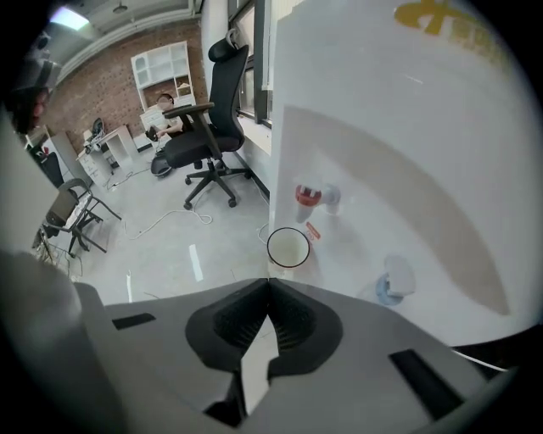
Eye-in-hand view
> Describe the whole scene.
A gripper is in the foreground, beside a white surface holding a round white container with a dark rim and a few small objects. Beyond it is a room with a pale floor, a black wheeled office chair and other furniture. A person is partly visible in the background near a brick wall and white shelving.
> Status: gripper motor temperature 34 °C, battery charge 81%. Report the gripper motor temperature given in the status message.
The gripper motor temperature is 34 °C.
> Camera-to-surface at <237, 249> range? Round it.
The surface at <237, 249> sits about 80 cm away.
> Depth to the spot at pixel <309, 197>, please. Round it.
That's 12 cm.
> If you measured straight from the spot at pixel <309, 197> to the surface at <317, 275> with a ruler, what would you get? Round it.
It's about 19 cm.
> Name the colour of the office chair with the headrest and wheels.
Black
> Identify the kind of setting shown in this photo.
An indoor office or workshop space
